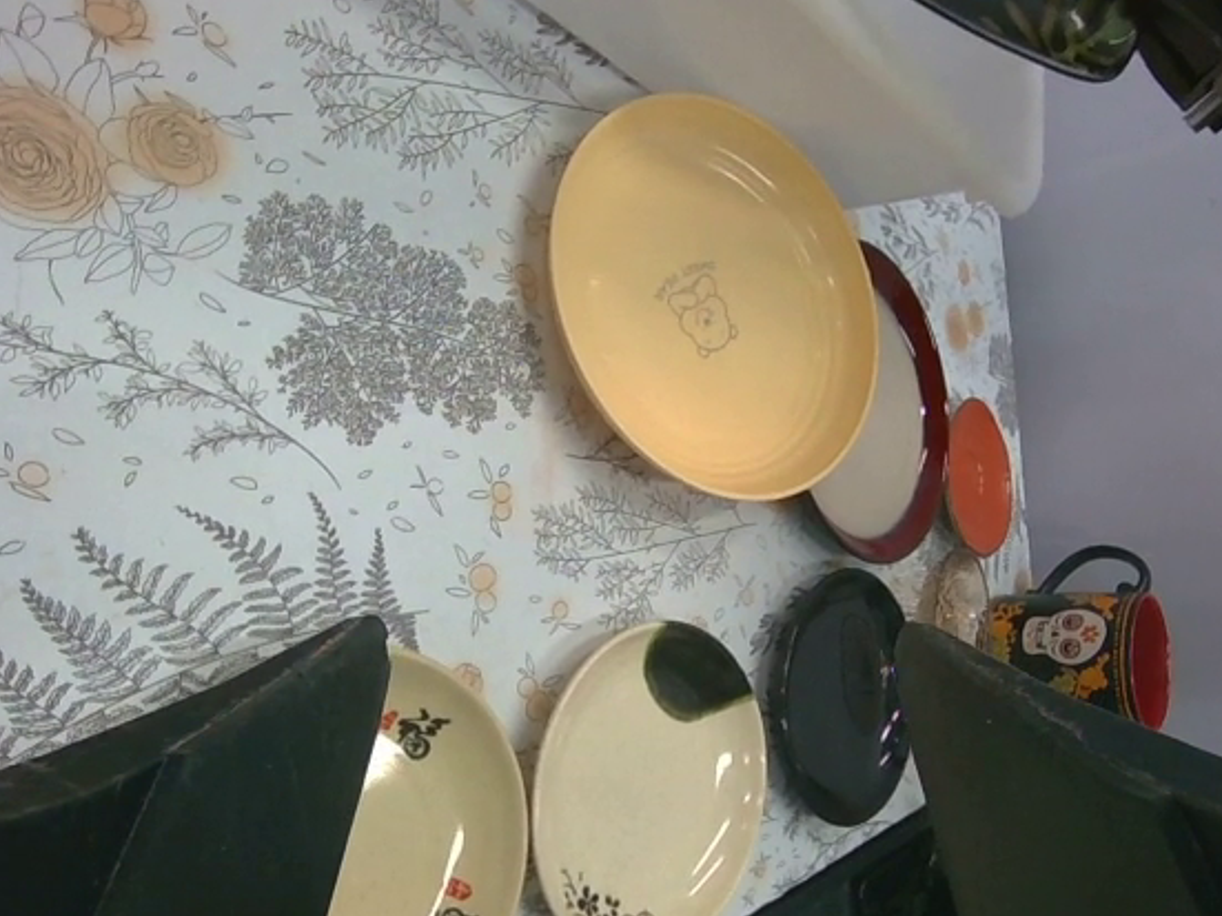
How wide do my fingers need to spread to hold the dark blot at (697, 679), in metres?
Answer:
The dark blot at (697, 679): about 0.045 m.
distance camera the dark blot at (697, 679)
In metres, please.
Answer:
About 0.425 m.
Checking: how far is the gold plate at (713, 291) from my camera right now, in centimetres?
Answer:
The gold plate at (713, 291) sits about 44.0 cm away.
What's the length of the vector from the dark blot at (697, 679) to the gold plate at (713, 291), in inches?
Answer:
Looks like 7.7 in.
